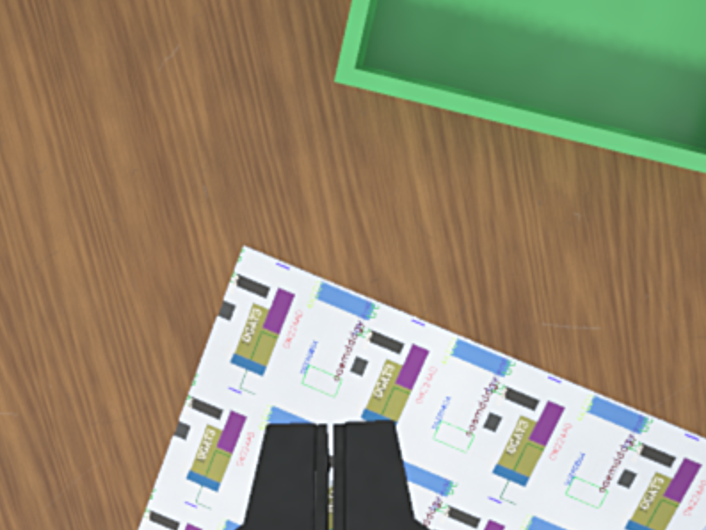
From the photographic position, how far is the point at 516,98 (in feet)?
1.03

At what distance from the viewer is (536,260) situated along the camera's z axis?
0.33 m

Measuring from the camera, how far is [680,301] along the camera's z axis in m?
0.33

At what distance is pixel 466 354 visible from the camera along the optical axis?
0.34 m

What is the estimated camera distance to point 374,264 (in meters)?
0.34

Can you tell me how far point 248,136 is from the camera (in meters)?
0.33

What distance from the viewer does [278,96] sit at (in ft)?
1.07

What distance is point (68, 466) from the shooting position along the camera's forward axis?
14.85 inches

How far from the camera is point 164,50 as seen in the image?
1.075 ft
